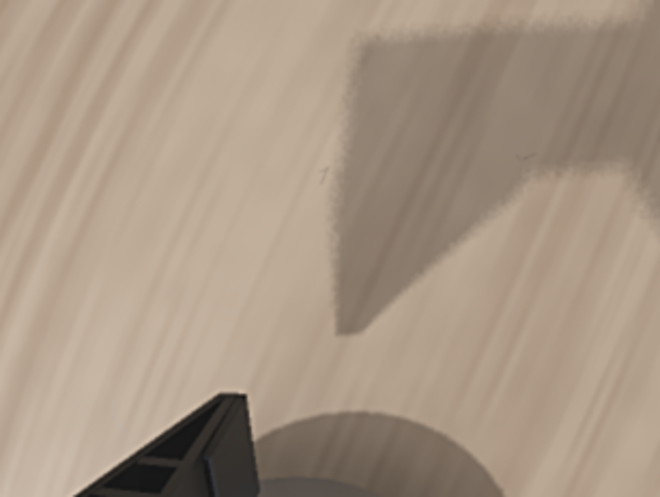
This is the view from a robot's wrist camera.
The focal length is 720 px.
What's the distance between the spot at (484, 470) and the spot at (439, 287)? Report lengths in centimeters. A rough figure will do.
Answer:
4 centimeters
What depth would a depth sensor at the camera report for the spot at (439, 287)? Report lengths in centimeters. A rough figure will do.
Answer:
14 centimeters
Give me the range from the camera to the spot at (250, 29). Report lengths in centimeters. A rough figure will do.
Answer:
14 centimeters
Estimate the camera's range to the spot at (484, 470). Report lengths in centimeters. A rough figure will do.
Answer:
14 centimeters
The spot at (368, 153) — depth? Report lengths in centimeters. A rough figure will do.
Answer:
14 centimeters
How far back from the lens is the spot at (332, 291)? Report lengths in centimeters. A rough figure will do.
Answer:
14 centimeters
